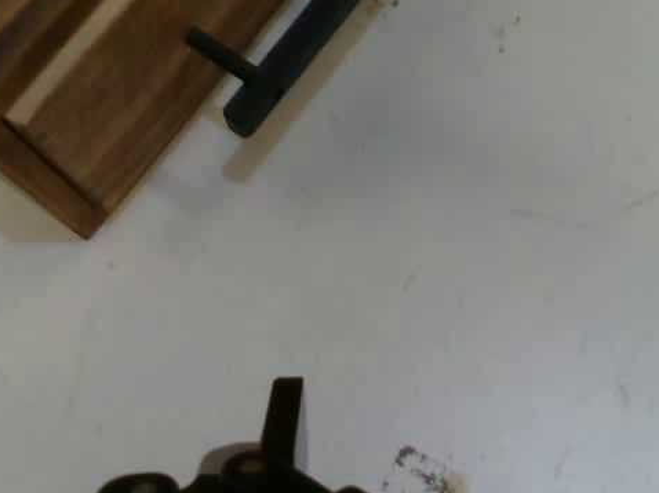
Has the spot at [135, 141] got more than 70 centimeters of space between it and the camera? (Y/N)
N
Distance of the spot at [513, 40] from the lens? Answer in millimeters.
Estimated at 476 millimeters.
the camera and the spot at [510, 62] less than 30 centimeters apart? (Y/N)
N
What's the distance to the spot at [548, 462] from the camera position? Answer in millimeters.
403 millimeters.
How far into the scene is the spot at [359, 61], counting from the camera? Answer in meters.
The spot at [359, 61] sits about 0.483 meters away.
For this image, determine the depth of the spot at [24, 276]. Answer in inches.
Approximately 18.2 inches.
